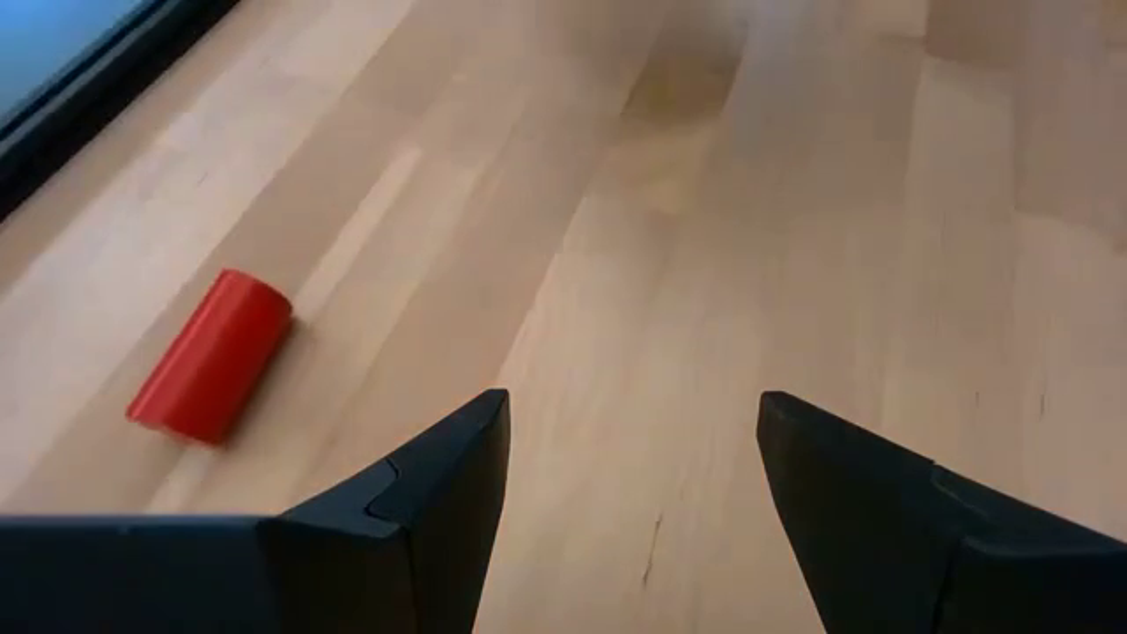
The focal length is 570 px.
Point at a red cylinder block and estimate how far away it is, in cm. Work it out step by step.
Position in the image: (194, 395)
Endpoints: (171, 431), (267, 286)
Span in pixels = √((267 − 171)² + (431 − 286)²) = 174 px
Physical span ≈ 5.8 cm
Depth = focal length × physical span / span in pixels = 570 × 5.8 / 174 = 19.0 cm
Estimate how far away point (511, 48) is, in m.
0.31
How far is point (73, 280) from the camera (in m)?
0.24
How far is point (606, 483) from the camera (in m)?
0.20
